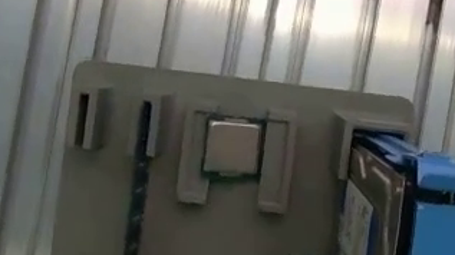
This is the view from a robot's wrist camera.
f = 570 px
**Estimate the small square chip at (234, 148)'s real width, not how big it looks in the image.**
approx. 1.2in

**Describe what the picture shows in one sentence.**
A grey plate with raised holders and slots sits against a ribbed metallic-looking surface, holding a small square chip in the middle, a thin dark strip on the left and a blue-framed item on the right.

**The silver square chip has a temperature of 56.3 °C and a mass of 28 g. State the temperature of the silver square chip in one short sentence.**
The silver square chip is at 56.3 °C.

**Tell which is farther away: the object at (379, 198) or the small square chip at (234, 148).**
the small square chip

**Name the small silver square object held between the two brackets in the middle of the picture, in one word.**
Chip

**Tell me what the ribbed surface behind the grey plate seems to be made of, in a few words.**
Shiny metal, probably aluminium

